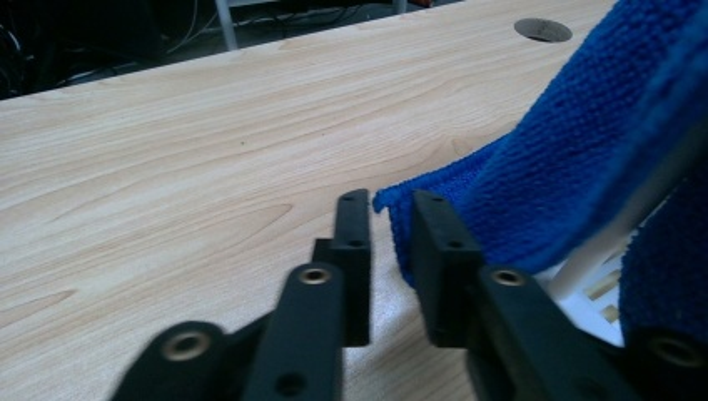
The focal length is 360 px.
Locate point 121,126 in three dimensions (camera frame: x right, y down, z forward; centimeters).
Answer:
(-14.5, -4.7, 22.4)

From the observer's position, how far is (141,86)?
0.26 meters

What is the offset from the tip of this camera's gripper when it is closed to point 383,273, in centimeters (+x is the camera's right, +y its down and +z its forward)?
(0.3, 2.4, 4.4)

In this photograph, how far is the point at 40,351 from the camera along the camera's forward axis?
0.13 m

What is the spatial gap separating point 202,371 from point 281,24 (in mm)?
1943

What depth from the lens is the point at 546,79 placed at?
265mm

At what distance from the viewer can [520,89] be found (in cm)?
25.6

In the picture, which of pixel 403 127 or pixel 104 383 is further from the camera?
pixel 403 127

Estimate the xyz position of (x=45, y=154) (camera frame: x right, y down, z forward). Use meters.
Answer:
(-0.177, -0.027, 0.206)

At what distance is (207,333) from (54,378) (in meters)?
0.11

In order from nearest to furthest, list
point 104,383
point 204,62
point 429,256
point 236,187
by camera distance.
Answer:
point 429,256 < point 104,383 < point 236,187 < point 204,62

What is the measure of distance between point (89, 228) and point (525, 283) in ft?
0.62

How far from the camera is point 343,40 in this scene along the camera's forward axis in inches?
11.92

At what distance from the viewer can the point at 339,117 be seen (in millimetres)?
232

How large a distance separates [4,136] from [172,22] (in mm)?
1637

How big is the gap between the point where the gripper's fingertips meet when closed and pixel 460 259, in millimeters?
41

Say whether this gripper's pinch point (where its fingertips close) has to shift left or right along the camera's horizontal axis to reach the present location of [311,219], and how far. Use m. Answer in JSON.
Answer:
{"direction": "left", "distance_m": 0.031}

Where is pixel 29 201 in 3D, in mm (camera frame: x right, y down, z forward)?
(-165, 0, 183)

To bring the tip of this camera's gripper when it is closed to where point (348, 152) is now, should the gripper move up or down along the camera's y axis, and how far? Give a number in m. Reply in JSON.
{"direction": "up", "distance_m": 0.035}

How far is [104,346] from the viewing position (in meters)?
0.14

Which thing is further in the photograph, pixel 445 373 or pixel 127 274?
pixel 127 274

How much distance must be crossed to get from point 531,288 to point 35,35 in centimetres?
179.8

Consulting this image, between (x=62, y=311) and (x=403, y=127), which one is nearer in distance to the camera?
(x=62, y=311)

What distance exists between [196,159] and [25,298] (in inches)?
3.79

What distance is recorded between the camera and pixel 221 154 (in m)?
0.21

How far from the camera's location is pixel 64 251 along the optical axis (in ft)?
0.54

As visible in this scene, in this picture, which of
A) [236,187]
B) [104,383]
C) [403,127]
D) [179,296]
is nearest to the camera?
[104,383]
